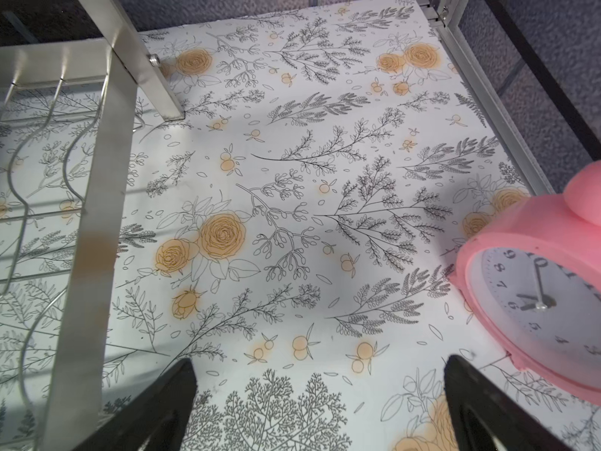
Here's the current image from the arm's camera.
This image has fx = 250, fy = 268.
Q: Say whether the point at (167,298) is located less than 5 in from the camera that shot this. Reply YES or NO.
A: NO
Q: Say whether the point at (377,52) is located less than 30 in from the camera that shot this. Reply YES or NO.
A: YES
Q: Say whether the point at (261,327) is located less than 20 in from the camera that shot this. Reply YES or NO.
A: YES
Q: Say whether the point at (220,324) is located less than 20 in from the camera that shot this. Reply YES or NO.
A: YES
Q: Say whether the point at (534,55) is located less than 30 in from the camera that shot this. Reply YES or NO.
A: YES
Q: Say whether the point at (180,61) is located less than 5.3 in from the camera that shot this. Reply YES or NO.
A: NO
